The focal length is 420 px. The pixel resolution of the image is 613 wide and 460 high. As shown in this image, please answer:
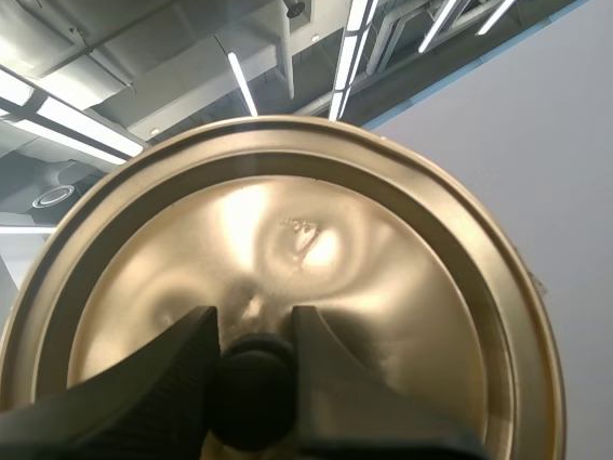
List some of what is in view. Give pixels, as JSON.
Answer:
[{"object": "gold lid", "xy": [380, 286]}]

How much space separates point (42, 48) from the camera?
186.3cm

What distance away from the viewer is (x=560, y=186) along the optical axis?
42.1cm

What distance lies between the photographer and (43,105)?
72.71 inches

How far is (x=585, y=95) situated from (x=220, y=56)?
3072 millimetres

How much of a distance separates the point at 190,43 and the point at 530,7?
142.93 inches

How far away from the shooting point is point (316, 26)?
3416 millimetres

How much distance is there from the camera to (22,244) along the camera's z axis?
3326mm

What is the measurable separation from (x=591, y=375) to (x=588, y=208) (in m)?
0.165

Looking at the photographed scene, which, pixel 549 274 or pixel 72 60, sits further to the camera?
pixel 72 60

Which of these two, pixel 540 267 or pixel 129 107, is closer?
pixel 540 267

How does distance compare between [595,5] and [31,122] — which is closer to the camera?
[595,5]

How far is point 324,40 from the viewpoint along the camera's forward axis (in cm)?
409.3

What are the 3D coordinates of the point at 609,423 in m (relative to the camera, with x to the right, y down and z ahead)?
(0.297, 0.190, 0.420)

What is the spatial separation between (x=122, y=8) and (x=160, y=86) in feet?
4.130

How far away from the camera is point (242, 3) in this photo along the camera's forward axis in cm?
219.0

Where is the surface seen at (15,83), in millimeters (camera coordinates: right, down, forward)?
(-1148, -577, 1609)

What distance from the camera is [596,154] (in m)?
0.421
